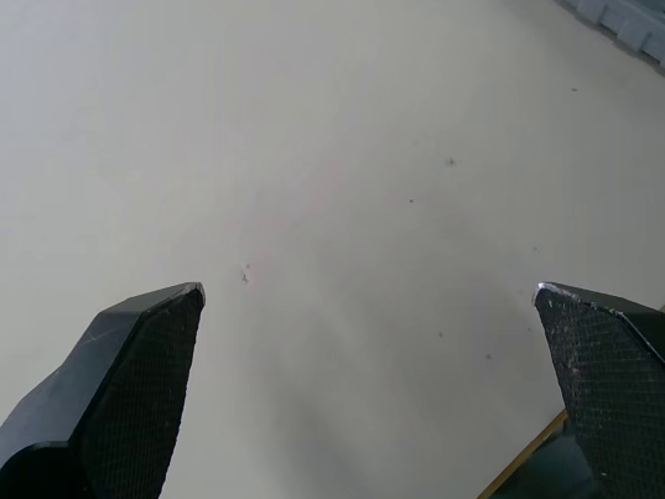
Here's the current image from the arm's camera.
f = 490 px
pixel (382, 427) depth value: 15.3 centimetres.
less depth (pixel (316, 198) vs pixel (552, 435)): Pixel (552, 435).
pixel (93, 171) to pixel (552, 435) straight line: 20.4 centimetres.
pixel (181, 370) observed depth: 8.7 centimetres.
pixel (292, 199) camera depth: 19.4 centimetres.
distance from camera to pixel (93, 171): 20.6 centimetres.
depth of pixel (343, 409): 15.4 centimetres.
